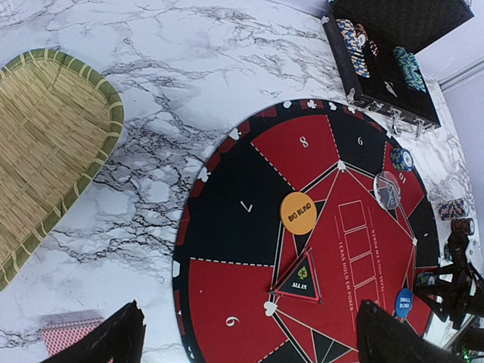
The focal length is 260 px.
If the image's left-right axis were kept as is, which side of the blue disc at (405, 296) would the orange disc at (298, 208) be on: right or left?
left
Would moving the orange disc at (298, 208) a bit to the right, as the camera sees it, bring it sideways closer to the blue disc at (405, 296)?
yes
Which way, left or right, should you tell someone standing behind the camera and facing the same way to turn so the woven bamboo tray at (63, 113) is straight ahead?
left
